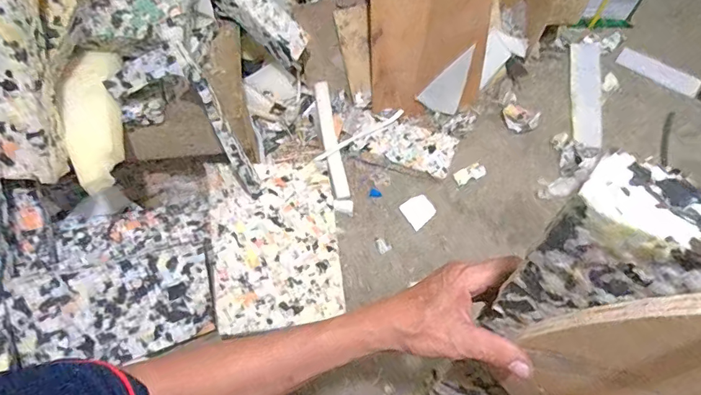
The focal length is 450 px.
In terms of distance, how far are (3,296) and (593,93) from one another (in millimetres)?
1221

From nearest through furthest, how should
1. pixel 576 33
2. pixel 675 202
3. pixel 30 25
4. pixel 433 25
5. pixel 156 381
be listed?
1. pixel 675 202
2. pixel 156 381
3. pixel 30 25
4. pixel 433 25
5. pixel 576 33

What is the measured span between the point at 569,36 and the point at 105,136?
1.145 metres

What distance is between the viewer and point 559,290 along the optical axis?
0.282 m

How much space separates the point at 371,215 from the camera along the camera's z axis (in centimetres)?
90.6

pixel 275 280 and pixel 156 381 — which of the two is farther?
pixel 275 280

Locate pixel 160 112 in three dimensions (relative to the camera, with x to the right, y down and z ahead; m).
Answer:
(-0.298, -0.134, 0.709)

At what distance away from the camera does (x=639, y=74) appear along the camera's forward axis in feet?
3.805

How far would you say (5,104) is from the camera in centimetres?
58.2

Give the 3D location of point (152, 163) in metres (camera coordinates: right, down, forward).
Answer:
(-0.379, -0.065, 0.862)

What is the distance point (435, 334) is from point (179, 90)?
23.29 inches

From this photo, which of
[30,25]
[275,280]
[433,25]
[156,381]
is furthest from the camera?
[433,25]

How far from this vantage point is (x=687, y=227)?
20.5 centimetres

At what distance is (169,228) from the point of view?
775 mm

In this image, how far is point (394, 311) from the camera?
365 mm

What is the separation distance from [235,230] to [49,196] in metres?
0.333

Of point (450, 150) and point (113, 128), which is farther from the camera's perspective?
point (450, 150)

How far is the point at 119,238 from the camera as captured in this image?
2.423 ft

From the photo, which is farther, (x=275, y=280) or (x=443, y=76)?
(x=443, y=76)

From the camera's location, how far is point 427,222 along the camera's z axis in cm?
90.0

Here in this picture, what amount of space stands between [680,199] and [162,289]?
2.252 ft

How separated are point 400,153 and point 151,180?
49.9cm

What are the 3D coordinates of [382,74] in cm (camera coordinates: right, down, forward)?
(6.9, -26.6, 97.4)
